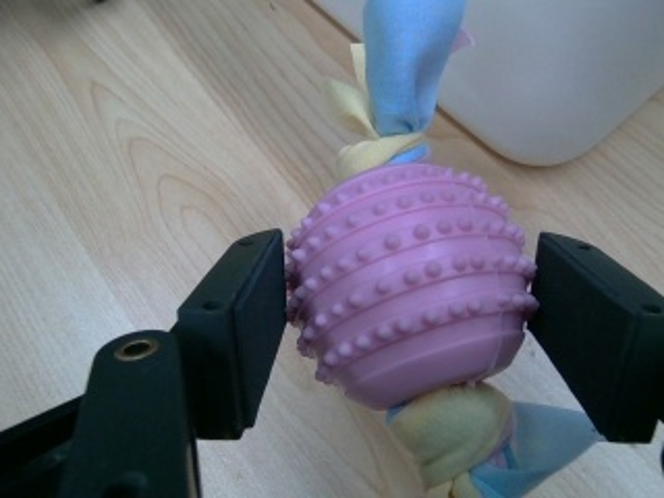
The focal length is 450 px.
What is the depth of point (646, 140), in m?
0.227
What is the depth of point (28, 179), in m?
0.218
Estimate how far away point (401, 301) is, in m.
0.082
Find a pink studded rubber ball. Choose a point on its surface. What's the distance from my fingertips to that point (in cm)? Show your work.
Where the fingertips would meet: pixel (408, 275), depth ≈ 11.2 cm
Pink studded rubber ball: pixel (411, 303), depth ≈ 8.1 cm
Ahead = object depth - fingertip depth = 8.1 - 11.2 = -3.1 cm
Right of the fingertips ≈ -0.2 cm
Down from the fingertips ≈ 0.3 cm
Total distance = √(ahead² + right² + down²) = √((-3.1)² + (-0.2)² + 0.3²) = 3.1 cm
